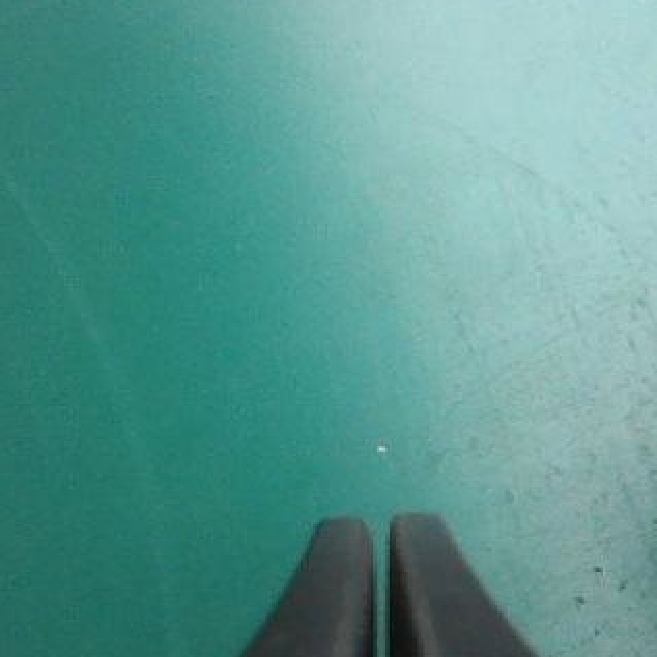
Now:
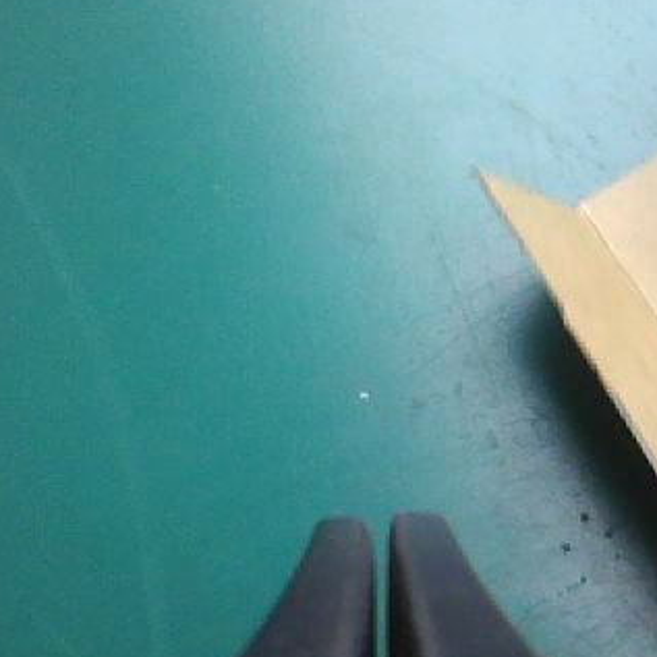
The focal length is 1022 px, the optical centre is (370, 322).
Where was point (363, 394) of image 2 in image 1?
[380, 447]
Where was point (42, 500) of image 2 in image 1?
[63, 551]
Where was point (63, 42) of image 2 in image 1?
[90, 106]
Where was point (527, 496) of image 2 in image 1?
[541, 549]
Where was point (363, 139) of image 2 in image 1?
[380, 200]
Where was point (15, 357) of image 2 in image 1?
[39, 410]
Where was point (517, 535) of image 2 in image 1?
[531, 588]
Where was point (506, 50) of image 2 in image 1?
[518, 116]
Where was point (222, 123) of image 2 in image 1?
[243, 183]
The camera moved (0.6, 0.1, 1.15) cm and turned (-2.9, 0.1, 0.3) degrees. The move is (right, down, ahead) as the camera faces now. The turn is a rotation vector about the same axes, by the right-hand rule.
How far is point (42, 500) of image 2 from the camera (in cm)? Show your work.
In image 1: (63, 551)
Lens distortion: small
Corrected for the turn = (63, 551) rotated by (2.9, -0.1, -0.3) degrees = (65, 499)
Disparity in x = 65 - 42 = 23 px
Pixels from centre = 65 - 370 = -305 px
Depth = (focal length * move right - pixels from centre * move ahead) / disparity = (1022 * 0.6 - (-305) * 1.15) / 23 = (613.2 - (-350.75)) / 23 = 963.95 / 23 = 41.9 cm
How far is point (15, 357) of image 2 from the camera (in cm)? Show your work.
In image 1: (39, 410)
Lens distortion: small
Corrected for the turn = (39, 410) rotated by (2.9, -0.1, -0.3) degrees = (38, 360)
Disparity in x = 38 - 15 = 23 px
Pixels from centre = 38 - 370 = -332 px
Depth = (focal length * move right - pixels from centre * move ahead) / disparity = (1022 * 0.6 - (-332) * 1.15) / 23 = (613.2 - (-381.8)) / 23 = 995 / 23 = 43.3 cm
